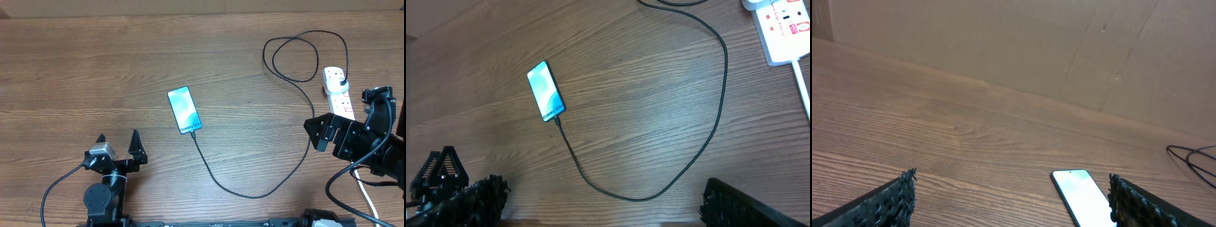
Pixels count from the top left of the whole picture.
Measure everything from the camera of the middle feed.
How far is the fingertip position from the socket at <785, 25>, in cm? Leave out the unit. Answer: 42.0
